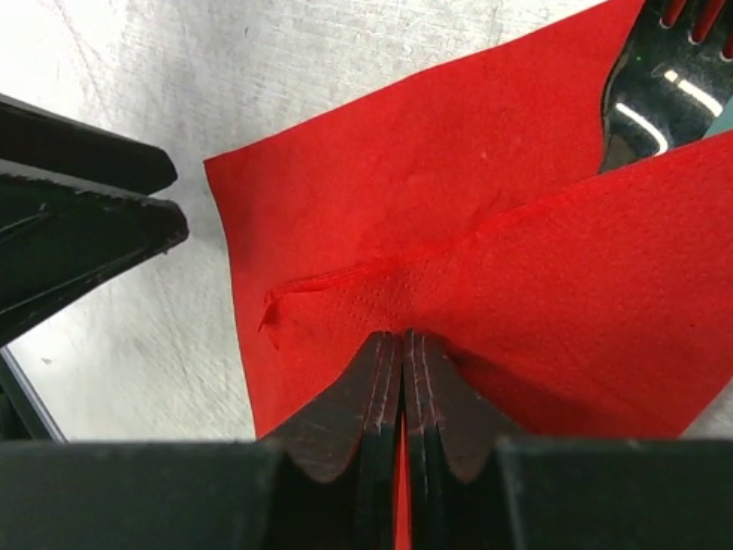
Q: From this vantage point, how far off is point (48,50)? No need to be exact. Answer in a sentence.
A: The camera sees point (48,50) at a depth of 325 millimetres.
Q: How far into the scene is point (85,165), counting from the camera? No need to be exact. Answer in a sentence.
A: Point (85,165) sits 208 millimetres from the camera.
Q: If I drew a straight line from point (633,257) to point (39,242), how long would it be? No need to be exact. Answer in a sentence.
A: The segment joining point (633,257) and point (39,242) has a length of 149 millimetres.
